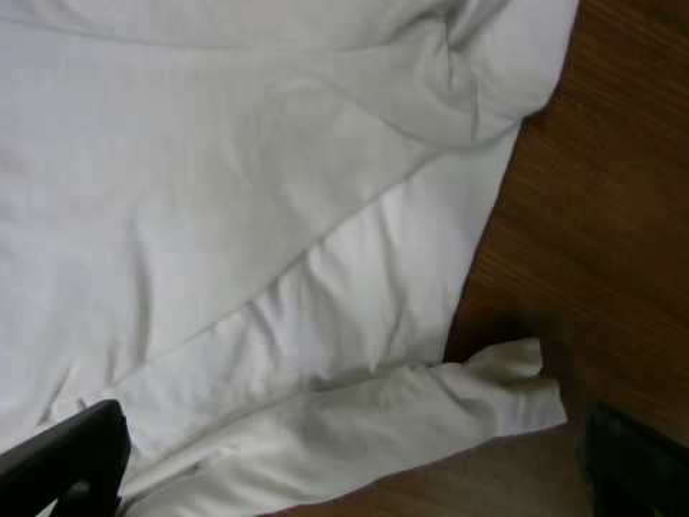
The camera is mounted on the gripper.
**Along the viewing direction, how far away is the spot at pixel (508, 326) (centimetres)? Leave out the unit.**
19.8

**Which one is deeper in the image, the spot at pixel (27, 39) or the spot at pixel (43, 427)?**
spot at pixel (43, 427)

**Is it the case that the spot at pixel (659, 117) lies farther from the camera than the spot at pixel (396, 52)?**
yes

